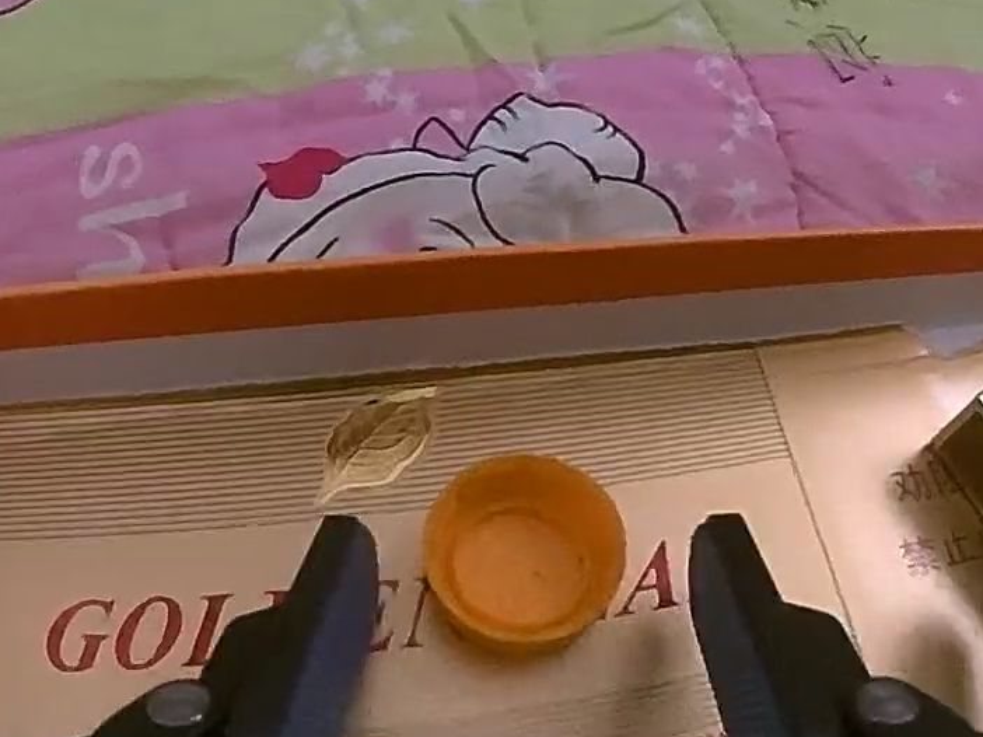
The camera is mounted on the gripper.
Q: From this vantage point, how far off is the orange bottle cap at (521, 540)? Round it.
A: 13 cm
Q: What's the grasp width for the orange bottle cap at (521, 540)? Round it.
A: 3 cm
